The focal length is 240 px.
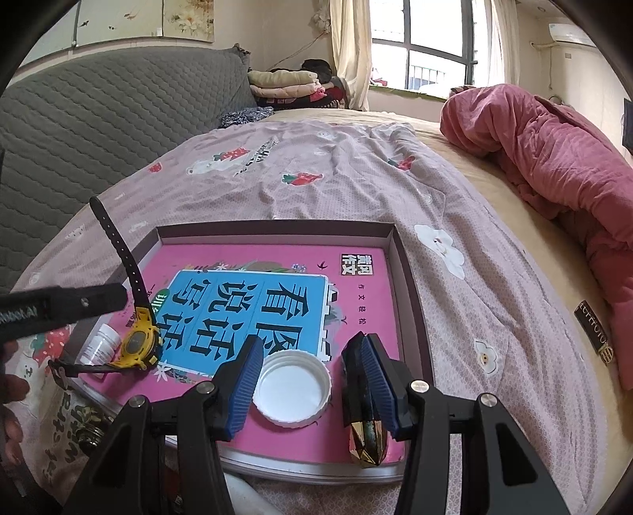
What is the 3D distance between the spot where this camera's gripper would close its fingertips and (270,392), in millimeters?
48

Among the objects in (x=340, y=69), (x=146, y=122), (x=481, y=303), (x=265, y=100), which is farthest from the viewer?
(x=340, y=69)

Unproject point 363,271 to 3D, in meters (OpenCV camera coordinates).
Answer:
(0.047, -0.006, 0.233)

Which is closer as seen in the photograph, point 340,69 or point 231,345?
point 231,345

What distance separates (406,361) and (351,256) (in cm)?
12.6

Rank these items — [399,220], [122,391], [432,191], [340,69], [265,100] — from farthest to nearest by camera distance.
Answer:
[340,69] > [265,100] > [432,191] > [399,220] > [122,391]

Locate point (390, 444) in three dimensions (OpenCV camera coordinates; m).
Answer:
(0.045, 0.100, 0.115)

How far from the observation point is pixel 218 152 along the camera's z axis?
0.58 m

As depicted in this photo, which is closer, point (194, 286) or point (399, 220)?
point (194, 286)

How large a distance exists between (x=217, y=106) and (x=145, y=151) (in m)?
0.60

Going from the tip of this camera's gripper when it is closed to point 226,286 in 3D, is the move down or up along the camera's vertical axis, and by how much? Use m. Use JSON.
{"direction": "up", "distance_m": 0.028}

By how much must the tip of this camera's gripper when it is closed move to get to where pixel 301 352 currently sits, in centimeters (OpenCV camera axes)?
(-1.0, 1.3, 2.4)

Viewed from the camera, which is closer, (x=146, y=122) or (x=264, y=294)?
(x=264, y=294)

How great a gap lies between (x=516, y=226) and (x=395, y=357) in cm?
39.8

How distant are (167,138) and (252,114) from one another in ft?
1.91

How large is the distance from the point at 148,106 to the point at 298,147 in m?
0.70

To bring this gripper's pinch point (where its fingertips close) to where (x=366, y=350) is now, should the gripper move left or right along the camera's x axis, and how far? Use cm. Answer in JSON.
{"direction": "right", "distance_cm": 2.3}

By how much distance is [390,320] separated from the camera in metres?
0.19

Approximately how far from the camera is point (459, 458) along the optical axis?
10.2 centimetres

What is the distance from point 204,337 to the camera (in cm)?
18.2

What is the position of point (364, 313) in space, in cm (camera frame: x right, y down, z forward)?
(4.1, 3.0, 19.6)

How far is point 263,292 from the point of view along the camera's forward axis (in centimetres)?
21.7

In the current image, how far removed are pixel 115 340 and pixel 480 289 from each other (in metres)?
0.37

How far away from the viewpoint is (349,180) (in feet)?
1.33

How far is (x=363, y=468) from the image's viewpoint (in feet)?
0.36

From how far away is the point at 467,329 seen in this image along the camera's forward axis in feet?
0.57

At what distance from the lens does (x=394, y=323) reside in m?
0.18
